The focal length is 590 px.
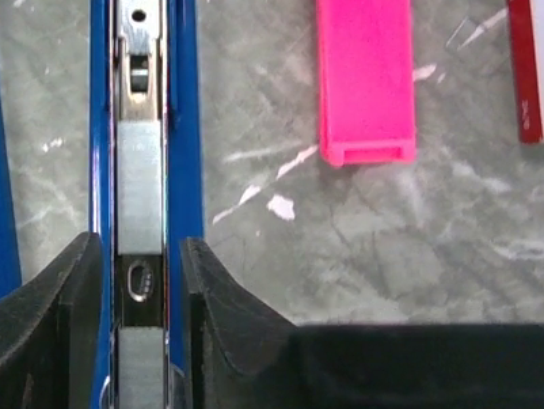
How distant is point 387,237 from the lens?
191mm

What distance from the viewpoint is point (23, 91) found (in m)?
0.174

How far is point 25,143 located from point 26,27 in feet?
0.120

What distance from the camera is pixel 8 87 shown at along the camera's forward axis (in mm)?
173

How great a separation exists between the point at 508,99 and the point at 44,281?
0.498 feet

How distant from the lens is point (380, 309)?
0.629 feet

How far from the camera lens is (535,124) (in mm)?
187

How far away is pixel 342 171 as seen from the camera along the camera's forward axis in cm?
18.9

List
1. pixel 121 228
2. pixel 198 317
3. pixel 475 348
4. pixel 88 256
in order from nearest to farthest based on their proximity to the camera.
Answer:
pixel 475 348 → pixel 198 317 → pixel 88 256 → pixel 121 228

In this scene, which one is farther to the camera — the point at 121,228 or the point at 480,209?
the point at 480,209

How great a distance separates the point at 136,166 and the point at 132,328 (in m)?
0.043

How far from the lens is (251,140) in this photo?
18.4 centimetres

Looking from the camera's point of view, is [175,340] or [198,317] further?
[175,340]

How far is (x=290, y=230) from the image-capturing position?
0.614 feet

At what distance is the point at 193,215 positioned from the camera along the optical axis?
171 mm

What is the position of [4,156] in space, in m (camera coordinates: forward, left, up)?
(0.172, 0.083, 0.015)

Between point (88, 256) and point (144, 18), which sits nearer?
point (88, 256)

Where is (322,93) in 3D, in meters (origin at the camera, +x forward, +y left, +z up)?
(0.177, -0.014, 0.033)

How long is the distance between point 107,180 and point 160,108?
0.029m

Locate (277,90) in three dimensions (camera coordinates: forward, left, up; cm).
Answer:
(18.5, -0.1, 3.6)

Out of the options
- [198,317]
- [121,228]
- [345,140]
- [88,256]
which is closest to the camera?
[198,317]

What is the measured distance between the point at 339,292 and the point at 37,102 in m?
0.112

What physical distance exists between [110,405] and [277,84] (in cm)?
10.6
